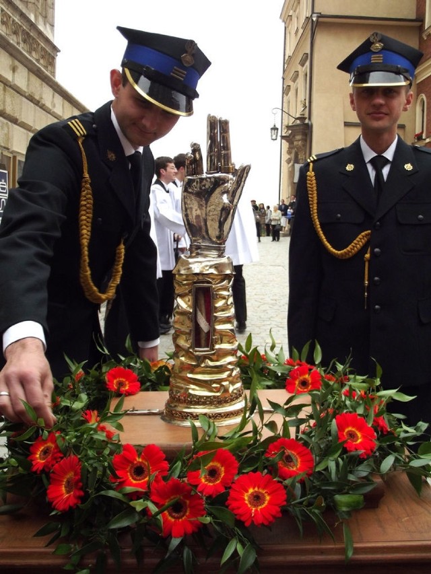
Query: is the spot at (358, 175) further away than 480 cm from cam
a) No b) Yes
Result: a
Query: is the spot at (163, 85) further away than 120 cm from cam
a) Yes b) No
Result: a
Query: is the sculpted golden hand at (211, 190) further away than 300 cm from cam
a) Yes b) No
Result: b
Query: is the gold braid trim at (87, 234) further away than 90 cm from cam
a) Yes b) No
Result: a
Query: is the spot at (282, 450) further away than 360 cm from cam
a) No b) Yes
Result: a
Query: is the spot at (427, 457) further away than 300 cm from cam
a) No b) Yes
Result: a
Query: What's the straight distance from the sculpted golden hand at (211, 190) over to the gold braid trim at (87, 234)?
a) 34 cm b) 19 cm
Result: a
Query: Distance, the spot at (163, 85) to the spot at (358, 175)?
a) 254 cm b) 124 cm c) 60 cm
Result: c
